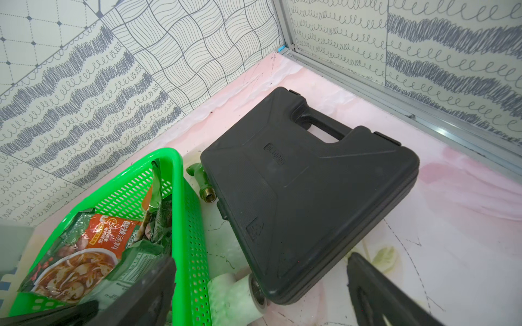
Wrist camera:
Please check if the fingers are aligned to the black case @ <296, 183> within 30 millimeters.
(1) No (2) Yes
(1)
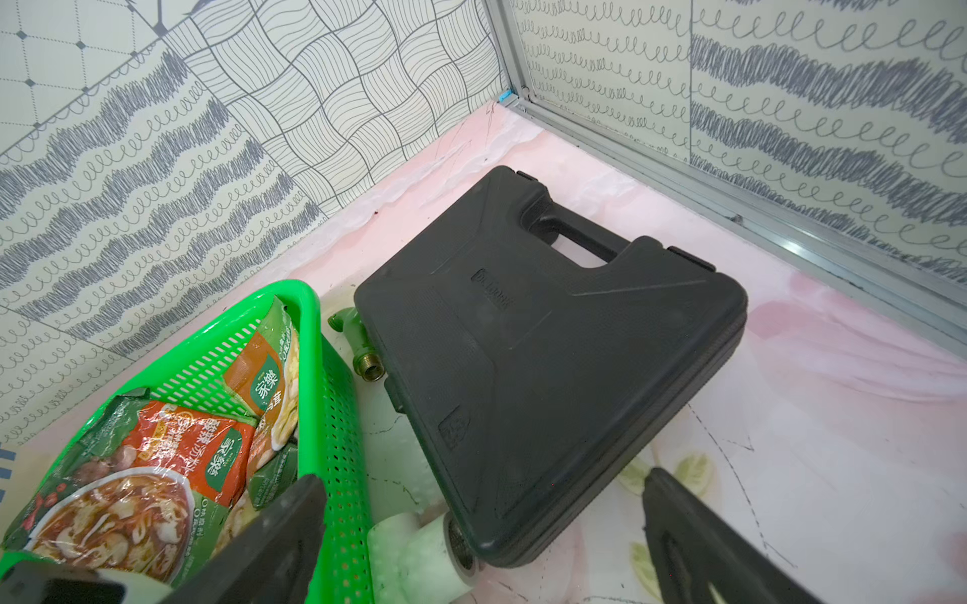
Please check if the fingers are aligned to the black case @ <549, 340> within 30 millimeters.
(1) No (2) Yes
(1)
